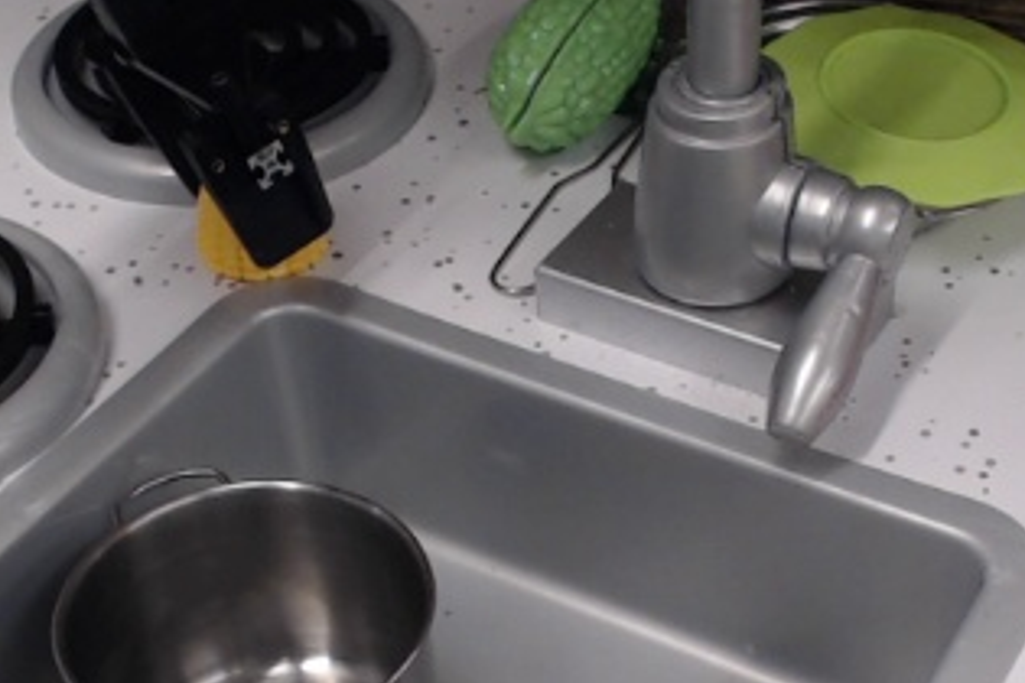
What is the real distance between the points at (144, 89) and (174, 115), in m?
0.013
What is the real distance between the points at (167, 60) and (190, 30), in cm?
1.2
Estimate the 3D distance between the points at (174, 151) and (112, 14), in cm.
7.8
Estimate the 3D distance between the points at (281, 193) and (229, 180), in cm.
2.4
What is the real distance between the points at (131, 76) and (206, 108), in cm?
6.6
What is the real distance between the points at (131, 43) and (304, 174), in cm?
5.7
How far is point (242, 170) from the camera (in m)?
0.529
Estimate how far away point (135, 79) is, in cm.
57.2
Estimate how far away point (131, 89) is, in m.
0.573
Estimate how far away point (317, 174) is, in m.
0.545
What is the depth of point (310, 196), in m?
0.556
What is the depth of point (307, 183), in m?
0.552
